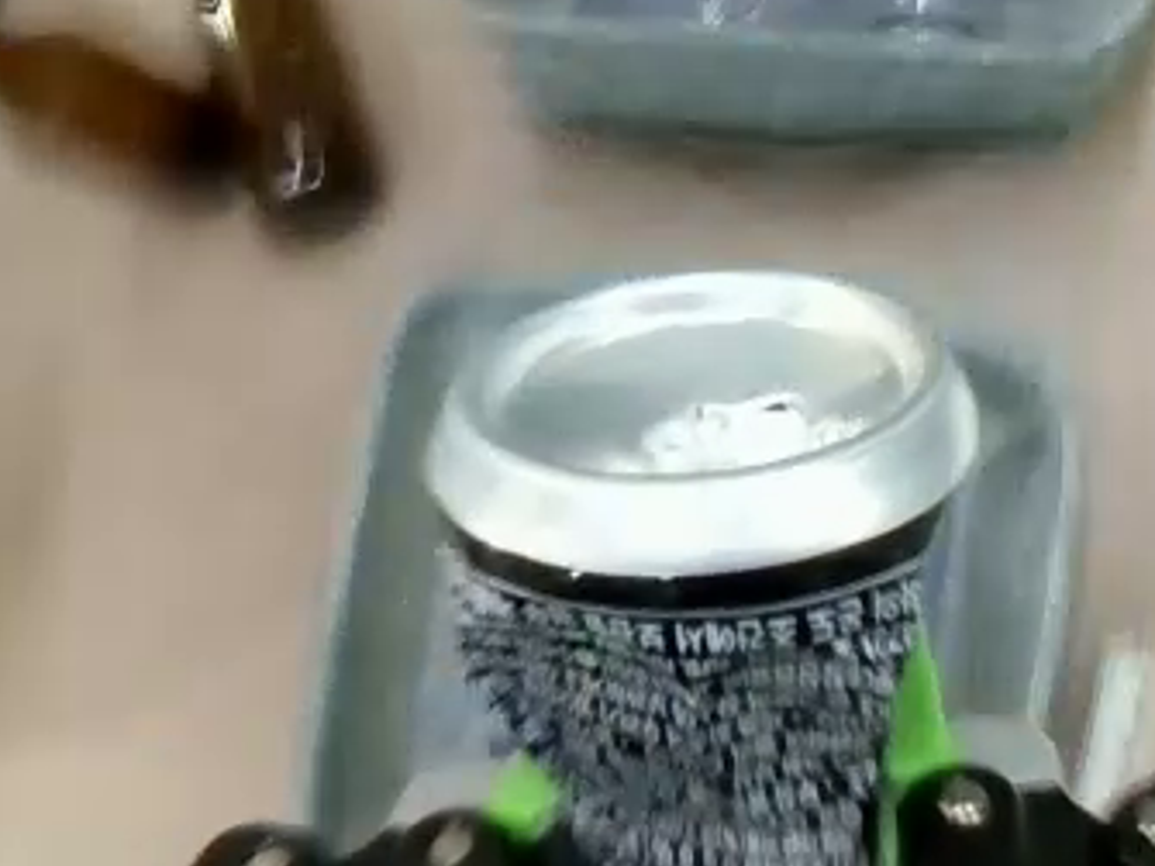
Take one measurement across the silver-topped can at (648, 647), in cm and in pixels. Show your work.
True size ≈ 6.0 cm
Endpoints: (593, 853), (750, 274)
Size in the image = √((750 - 593)² + (853 - 274)²) = 600 px
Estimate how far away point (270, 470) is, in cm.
48.8
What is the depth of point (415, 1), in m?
0.496
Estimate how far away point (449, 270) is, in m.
0.476
